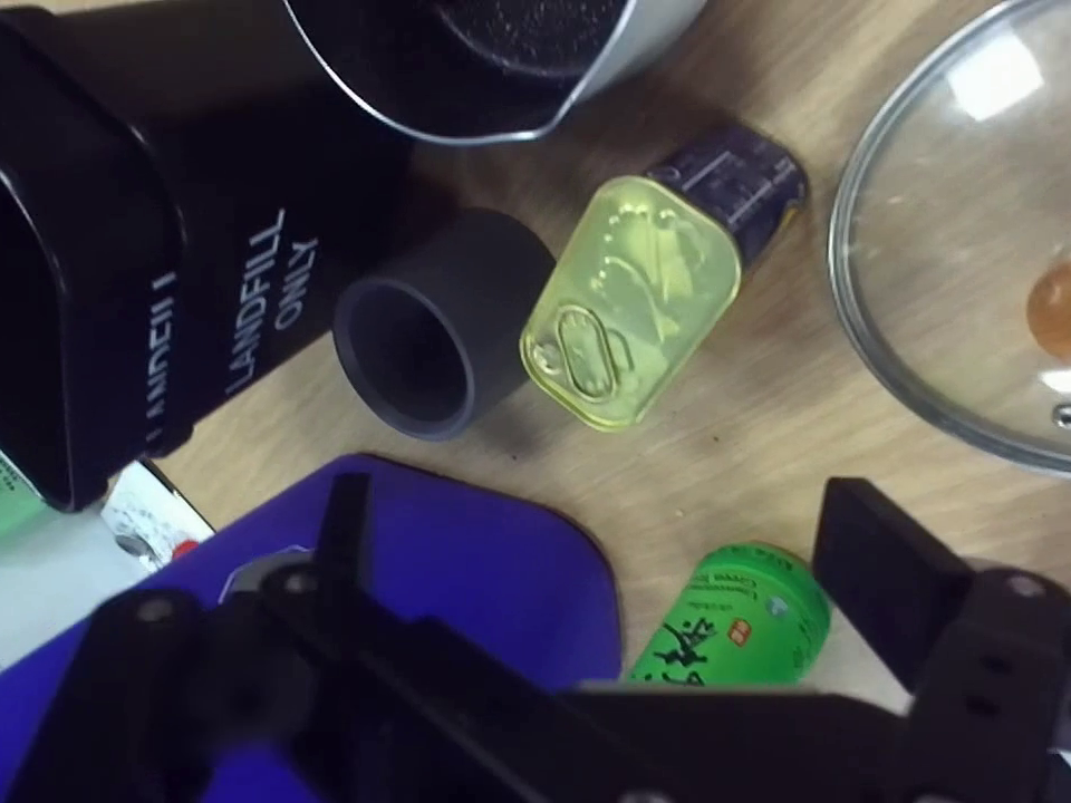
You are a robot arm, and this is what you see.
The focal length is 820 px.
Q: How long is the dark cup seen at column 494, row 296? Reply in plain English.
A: The actual length of the dark cup seen at column 494, row 296 is close to 120 millimeters.
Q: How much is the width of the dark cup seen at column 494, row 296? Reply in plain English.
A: Measured across, the dark cup seen at column 494, row 296 comes to 80 millimeters.
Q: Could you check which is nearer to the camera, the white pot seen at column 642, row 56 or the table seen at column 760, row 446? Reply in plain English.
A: When the white pot seen at column 642, row 56 and the table seen at column 760, row 446 are compared by distance to the camera, the closer is the white pot.
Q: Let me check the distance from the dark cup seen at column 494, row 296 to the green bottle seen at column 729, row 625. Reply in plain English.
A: The Euclidean distance from the dark cup seen at column 494, row 296 to the green bottle seen at column 729, row 625 measures 175 millimeters.
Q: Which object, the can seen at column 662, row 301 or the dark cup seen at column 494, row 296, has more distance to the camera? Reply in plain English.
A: Between the can seen at column 662, row 301 and the dark cup seen at column 494, row 296, the more distant from the lens is the dark cup.
